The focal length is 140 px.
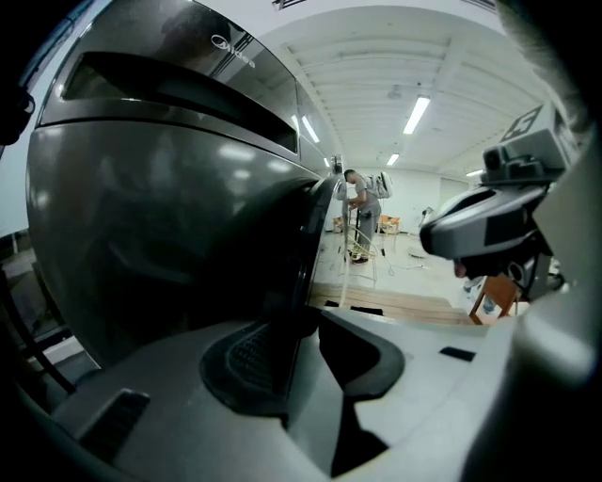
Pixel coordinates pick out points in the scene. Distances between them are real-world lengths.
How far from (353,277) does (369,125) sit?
347.3cm

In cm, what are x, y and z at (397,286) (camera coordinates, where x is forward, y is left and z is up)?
(160.9, -127.9, -62.1)

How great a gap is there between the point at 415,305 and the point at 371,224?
1.27 m

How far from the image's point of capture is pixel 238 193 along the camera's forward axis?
0.332 feet

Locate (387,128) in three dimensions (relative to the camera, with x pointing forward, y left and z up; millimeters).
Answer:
(2611, -2112, 2710)

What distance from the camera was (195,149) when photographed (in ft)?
0.20

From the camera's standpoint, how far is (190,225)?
69 millimetres

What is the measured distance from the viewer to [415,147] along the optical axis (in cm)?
308.8

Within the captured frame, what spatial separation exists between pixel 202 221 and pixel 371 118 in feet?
12.57

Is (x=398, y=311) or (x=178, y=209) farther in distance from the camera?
(x=398, y=311)

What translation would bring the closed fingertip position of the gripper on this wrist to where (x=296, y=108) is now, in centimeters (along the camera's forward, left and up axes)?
(2.5, 1.2, 21.1)

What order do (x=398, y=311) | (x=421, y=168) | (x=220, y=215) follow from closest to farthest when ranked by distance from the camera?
(x=220, y=215), (x=398, y=311), (x=421, y=168)

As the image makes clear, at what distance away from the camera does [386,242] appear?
374.7 centimetres

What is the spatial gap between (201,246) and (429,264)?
3457mm

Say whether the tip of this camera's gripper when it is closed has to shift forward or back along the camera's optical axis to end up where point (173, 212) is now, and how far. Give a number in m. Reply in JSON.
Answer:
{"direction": "back", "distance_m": 0.050}

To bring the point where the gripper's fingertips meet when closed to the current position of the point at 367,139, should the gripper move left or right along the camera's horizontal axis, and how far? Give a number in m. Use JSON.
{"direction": "right", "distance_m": 1.952}

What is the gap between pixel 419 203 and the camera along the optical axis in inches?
180.97

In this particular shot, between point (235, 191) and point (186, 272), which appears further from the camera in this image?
point (235, 191)

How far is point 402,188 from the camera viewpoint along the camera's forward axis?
4829 millimetres

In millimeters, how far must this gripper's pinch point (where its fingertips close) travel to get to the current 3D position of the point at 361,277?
2039

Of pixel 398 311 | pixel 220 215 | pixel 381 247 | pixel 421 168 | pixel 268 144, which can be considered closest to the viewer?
pixel 220 215

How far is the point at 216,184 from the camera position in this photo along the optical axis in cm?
8.0

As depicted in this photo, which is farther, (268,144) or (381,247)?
(381,247)

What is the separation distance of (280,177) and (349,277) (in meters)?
1.99

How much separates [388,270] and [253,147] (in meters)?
2.52

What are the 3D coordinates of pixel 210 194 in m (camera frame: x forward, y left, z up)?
(0.077, 0.055, 0.028)

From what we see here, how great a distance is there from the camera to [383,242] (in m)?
3.51
